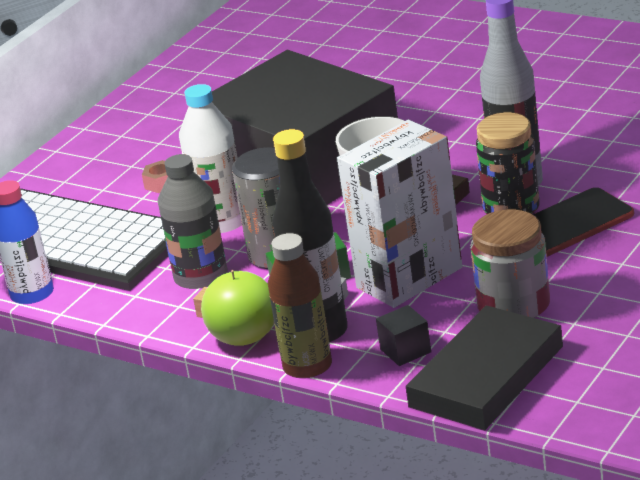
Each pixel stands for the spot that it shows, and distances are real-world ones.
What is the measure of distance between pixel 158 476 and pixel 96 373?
25.1cm

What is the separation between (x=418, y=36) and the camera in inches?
105.25

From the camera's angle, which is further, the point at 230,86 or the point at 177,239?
the point at 230,86

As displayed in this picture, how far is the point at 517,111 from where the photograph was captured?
2244 millimetres

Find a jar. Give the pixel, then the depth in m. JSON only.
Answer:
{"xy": [510, 263], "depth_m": 2.033}

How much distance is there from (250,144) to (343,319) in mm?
320

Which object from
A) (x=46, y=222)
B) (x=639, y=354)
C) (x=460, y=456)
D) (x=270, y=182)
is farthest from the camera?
(x=460, y=456)

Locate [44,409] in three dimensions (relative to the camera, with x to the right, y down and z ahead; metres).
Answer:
(-0.368, 0.226, 2.694)

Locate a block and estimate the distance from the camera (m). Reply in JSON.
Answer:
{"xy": [403, 335], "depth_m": 2.028}

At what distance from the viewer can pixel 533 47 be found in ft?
8.54

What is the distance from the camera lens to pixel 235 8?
2.83m

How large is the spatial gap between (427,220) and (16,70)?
0.66 m

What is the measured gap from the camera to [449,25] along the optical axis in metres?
2.69

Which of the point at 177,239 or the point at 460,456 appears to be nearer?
the point at 177,239

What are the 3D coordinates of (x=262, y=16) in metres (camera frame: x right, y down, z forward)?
(-0.080, -0.309, 2.791)

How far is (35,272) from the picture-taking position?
7.286 feet

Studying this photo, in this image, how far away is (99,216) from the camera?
2.35m

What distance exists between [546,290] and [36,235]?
0.56 meters

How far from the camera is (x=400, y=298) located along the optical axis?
2.13m
